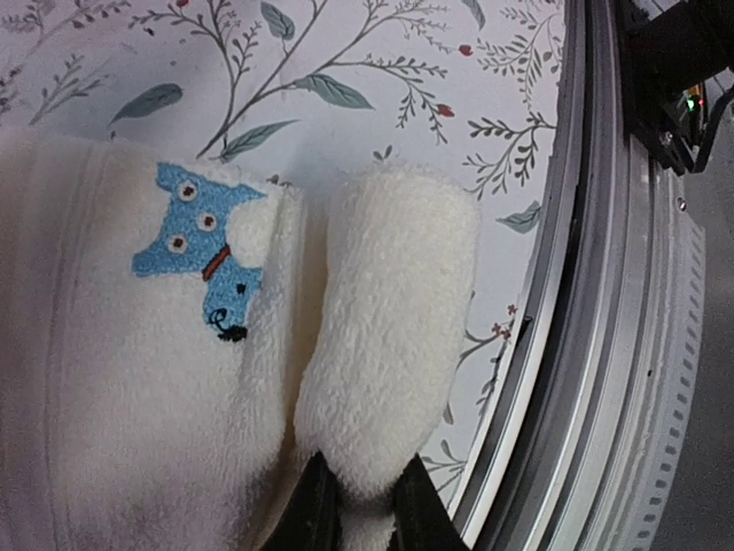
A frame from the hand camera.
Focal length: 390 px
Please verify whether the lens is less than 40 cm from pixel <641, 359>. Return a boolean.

True

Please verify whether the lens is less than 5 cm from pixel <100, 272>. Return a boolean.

False

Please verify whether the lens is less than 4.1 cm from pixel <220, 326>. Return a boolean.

False

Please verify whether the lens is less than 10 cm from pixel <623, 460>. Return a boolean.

False

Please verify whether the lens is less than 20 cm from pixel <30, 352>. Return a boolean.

True

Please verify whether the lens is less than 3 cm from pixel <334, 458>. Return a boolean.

False

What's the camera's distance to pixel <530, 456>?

15.5 cm or so.

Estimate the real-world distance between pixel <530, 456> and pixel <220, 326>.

The distance is about 14.6 cm.

